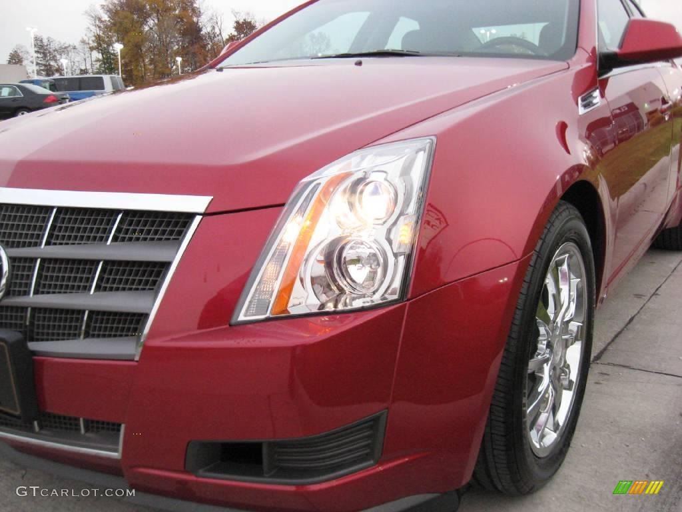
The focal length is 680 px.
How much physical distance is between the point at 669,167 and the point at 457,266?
2104 mm

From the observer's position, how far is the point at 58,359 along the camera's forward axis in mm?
1395

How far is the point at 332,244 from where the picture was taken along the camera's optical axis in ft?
4.43

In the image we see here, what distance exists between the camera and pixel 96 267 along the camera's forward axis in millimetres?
1416

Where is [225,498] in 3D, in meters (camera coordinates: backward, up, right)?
(-1.37, -0.49, -0.23)

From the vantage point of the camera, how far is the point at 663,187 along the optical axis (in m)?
3.00

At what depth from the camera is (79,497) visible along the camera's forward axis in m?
1.89

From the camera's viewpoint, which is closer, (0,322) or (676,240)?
(0,322)

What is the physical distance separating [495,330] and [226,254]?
23.2 inches

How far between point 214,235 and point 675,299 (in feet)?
10.1

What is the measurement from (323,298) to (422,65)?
3.79ft

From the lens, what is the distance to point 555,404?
199 cm

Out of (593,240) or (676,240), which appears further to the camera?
(676,240)

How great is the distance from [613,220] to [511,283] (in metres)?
0.89

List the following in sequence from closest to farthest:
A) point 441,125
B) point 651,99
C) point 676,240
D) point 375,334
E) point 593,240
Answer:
1. point 375,334
2. point 441,125
3. point 593,240
4. point 651,99
5. point 676,240

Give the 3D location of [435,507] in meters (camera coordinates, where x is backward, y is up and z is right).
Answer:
(-1.48, -0.54, 0.20)

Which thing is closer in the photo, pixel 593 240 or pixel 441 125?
pixel 441 125

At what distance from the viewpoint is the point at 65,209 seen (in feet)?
4.76

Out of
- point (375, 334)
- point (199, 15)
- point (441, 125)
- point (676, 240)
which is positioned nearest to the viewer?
point (375, 334)

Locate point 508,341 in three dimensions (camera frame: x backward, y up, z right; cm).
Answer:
(-152, -19, 38)

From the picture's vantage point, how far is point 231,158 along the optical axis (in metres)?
1.44

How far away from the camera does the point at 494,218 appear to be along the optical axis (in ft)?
4.80

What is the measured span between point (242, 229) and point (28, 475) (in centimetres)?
120
